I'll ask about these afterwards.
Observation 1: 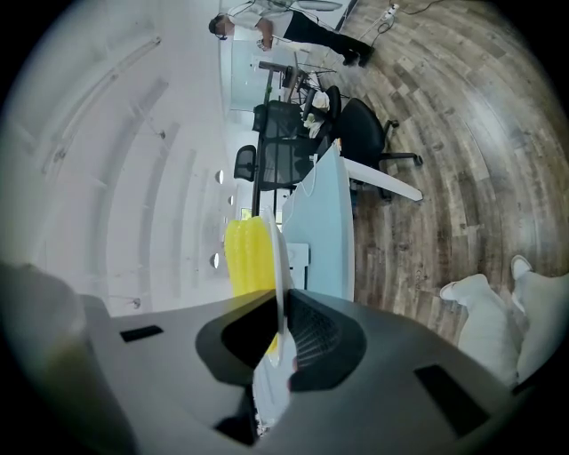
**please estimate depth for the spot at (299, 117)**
1200 mm

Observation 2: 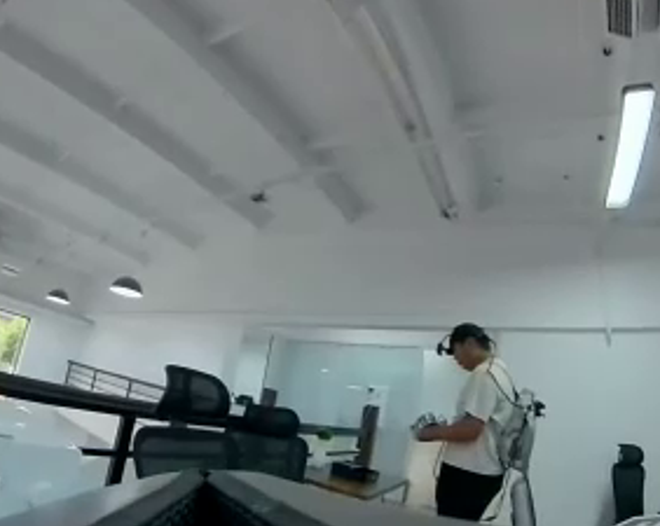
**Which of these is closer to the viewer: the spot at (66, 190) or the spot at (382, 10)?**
the spot at (382, 10)

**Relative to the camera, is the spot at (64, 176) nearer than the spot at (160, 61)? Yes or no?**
no

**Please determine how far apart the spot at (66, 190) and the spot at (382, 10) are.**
4479 mm

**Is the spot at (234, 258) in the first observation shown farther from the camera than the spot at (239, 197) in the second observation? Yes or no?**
no

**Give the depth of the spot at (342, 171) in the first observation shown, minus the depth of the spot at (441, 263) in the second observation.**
-3622 mm

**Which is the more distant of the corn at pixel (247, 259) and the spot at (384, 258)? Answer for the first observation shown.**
the spot at (384, 258)

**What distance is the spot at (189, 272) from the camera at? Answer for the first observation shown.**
4359 mm

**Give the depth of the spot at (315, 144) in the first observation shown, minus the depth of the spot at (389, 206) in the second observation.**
-3392 mm

